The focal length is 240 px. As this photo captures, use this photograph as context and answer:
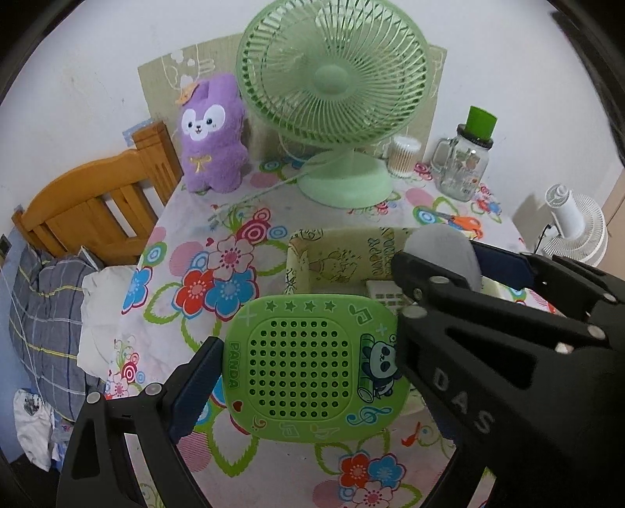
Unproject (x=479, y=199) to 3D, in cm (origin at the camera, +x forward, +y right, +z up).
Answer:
(40.9, 35.0, 15.9)

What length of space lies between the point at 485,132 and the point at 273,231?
1.300 feet

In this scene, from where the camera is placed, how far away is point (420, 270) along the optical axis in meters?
0.10

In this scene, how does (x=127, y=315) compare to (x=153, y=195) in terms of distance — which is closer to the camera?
(x=127, y=315)

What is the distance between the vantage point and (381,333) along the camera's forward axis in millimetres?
109

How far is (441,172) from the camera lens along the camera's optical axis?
39.0cm

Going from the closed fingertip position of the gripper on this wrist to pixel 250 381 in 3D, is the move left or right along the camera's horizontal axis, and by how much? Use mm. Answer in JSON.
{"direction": "left", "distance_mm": 30}

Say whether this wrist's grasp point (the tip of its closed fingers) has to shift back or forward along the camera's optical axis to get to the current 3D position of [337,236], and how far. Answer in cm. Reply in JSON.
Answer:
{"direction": "forward", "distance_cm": 8.2}

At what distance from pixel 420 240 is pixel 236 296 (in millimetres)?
233

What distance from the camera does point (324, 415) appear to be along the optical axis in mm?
96

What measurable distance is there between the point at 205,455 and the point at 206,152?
436 mm

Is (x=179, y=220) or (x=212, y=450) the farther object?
(x=179, y=220)

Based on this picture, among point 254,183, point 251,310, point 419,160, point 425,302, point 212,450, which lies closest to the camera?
point 425,302

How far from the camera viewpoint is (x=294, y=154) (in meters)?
0.47

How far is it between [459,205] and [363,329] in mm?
411

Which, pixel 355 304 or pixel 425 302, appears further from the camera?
pixel 355 304

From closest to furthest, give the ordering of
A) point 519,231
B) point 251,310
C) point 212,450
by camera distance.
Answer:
point 251,310 < point 212,450 < point 519,231

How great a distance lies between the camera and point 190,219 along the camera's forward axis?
0.37 metres

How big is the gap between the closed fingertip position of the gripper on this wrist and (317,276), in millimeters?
132

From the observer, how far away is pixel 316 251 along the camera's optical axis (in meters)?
0.23

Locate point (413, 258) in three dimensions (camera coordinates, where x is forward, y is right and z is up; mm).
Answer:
(110, 47, 7)

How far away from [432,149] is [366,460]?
58.4 cm

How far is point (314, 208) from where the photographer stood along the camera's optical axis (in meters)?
0.38

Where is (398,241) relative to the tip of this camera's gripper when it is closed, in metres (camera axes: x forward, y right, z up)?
(0.091, 0.081, 0.066)

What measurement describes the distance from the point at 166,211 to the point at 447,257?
0.47 meters

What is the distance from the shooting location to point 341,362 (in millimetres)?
104

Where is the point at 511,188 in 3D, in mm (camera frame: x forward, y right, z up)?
(519, 604, 260)
